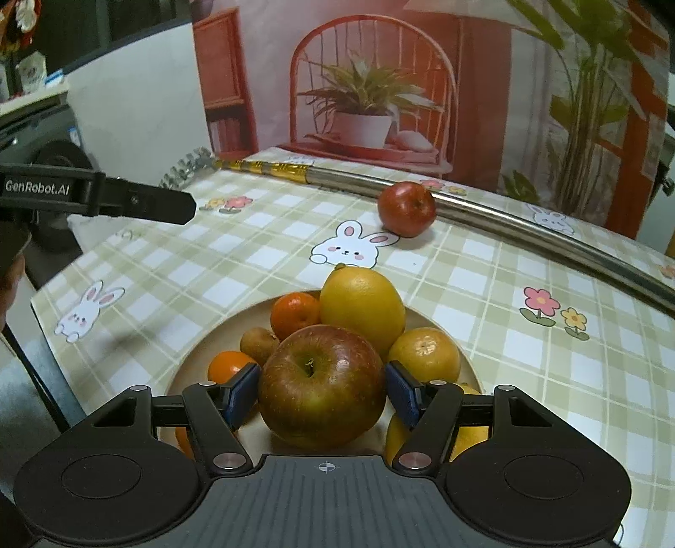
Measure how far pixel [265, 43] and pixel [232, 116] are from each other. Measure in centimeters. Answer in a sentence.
The direct distance between pixel [265, 43] and pixel [232, 116] works out to 25.8 centimeters.
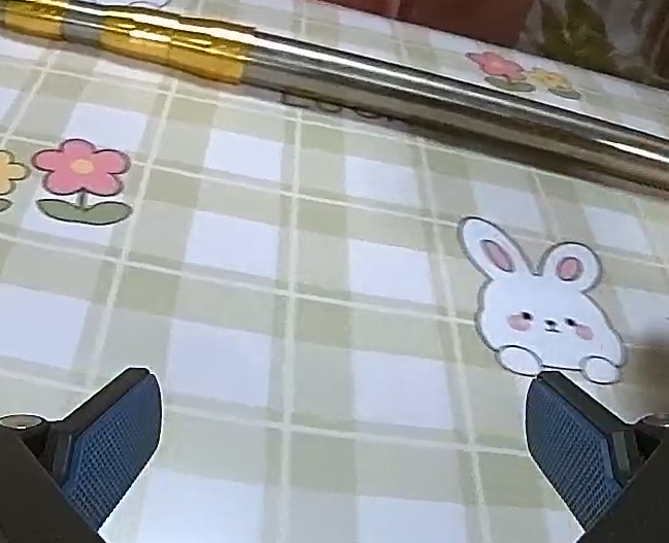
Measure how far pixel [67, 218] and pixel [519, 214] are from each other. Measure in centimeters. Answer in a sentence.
The direct distance between pixel [67, 218] and pixel [519, 214] works out to 20.9 centimeters.
